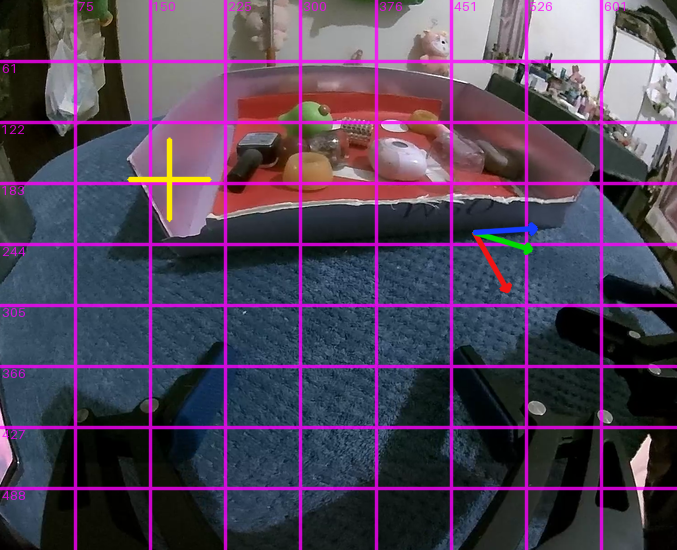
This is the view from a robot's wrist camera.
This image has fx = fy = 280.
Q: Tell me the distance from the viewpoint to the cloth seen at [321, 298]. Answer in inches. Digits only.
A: 5.4
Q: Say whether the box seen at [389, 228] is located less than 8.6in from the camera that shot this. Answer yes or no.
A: yes
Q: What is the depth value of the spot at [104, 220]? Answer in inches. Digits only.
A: 6.6
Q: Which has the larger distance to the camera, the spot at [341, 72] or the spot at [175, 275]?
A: spot at [341, 72]
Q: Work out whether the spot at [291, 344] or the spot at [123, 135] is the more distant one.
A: spot at [123, 135]
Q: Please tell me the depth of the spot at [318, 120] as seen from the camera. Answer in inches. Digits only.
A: 8.0
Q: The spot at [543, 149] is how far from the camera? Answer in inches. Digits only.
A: 7.7
